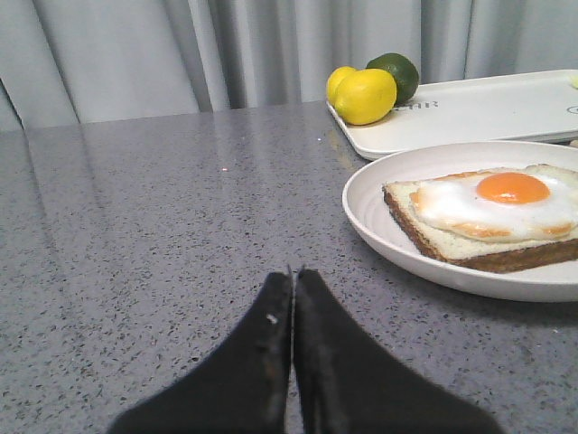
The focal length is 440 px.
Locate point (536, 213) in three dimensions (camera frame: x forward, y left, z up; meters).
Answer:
(0.256, -0.142, -0.010)

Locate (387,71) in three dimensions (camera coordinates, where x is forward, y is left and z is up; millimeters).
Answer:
(576, -127, 162)

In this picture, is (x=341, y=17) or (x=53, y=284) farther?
(x=341, y=17)

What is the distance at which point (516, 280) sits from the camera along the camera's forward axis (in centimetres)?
19.6

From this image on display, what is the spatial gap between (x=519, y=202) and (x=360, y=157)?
0.628 feet

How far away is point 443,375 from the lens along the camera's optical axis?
189 mm

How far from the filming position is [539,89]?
1.979 ft

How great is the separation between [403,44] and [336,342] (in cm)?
66.7

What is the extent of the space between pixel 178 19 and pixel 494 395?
2.118 ft

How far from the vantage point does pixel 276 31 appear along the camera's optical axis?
0.69m

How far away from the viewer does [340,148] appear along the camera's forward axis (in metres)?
0.47

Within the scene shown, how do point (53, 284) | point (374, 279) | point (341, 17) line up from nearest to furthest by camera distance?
point (374, 279) < point (53, 284) < point (341, 17)

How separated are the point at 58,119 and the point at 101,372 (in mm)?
593

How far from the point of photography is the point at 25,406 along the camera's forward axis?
0.20 meters

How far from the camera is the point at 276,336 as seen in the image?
8.6cm

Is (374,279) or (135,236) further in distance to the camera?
(135,236)

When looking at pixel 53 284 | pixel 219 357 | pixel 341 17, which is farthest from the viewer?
pixel 341 17

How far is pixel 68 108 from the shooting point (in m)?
0.69

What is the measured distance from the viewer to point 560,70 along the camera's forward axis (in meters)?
0.64

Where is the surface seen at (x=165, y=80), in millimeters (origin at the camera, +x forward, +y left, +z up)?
(677, 189, 177)

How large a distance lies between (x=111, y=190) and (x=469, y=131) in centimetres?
37.3

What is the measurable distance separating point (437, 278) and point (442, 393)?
16.6cm

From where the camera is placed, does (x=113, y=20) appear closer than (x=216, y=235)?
No
